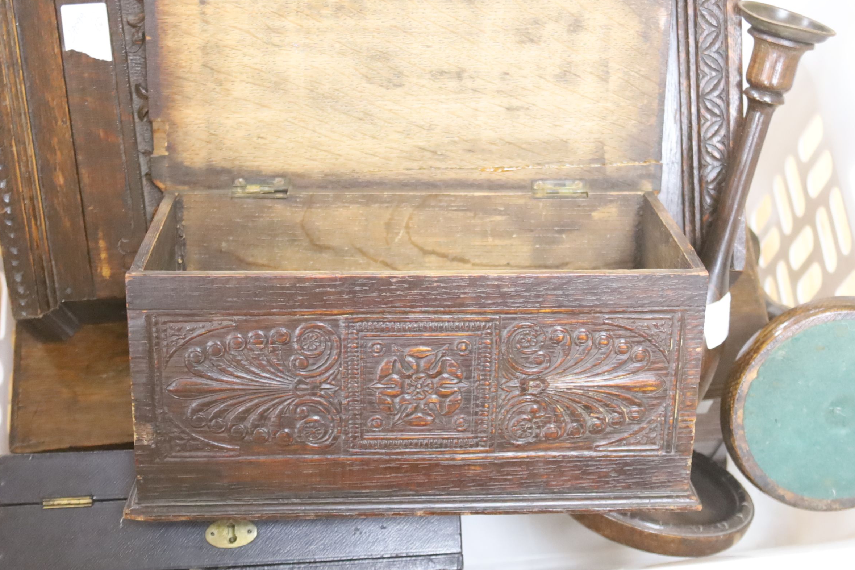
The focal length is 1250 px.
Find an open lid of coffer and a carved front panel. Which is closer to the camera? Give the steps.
Open lid of coffer: at (404, 62), depth ≈ 69.9 cm
Carved front panel: at (417, 382), depth ≈ 61.9 cm
Comparison: 61.9 < 69.9
Closer: carved front panel
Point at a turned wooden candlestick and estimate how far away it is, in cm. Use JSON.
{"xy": [717, 257], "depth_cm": 71.6}
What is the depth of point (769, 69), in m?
0.670
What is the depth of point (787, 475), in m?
0.704
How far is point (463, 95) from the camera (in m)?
0.705
